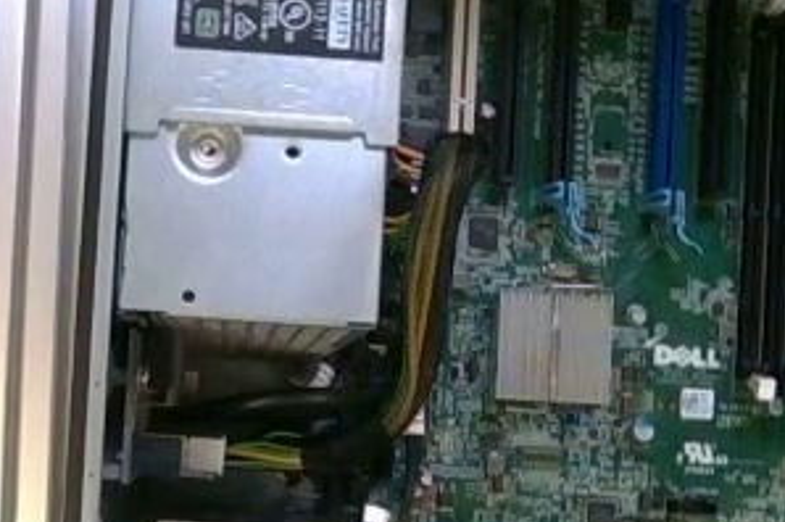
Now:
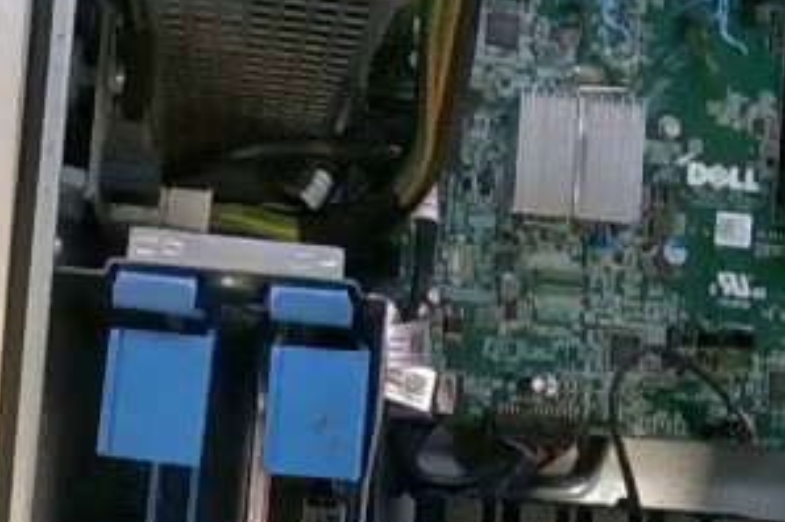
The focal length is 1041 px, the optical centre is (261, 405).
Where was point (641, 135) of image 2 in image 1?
[610, 325]
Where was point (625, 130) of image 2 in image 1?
[595, 322]
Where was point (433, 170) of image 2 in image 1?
[417, 401]
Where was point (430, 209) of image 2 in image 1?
[417, 425]
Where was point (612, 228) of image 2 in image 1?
[586, 408]
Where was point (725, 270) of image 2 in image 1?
[690, 440]
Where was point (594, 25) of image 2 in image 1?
[565, 226]
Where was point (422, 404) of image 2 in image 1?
out of view
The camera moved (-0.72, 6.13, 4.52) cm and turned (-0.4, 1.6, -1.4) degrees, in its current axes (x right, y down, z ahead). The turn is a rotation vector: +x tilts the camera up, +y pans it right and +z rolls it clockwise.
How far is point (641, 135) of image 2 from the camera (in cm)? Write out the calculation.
Match in image 1: (610, 325)
Lens distortion: small
With the camera's turn undone = (610, 325) rotated by (0.4, -1.6, 1.4) degrees = (580, 327)
Parallax in y = 327 - 135 = 192 px
Pixels from centre = 327 - 405 = -78 px
Depth = (focal length · move down - pixels from centre · move ahead) / parallax = (1041 · 6.13 - (-78) · 4.52) / 192 = (6381.33 - (-352.56)) / 192 = 6733.89 / 192 = 35.1 cm
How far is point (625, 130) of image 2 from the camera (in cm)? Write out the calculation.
Match in image 1: (595, 322)
Lens distortion: small
With the camera's turn undone = (595, 322) rotated by (0.4, -1.6, 1.4) degrees = (565, 323)
Parallax in y = 323 - 130 = 193 px
Pixels from centre = 323 - 405 = -82 px
Depth = (focal length · move down - pixels from centre · move ahead) / parallax = (1041 · 6.13 - (-82) · 4.52) / 193 = (6381.33 - (-370.64)) / 193 = 6751.97 / 193 = 35.0 cm
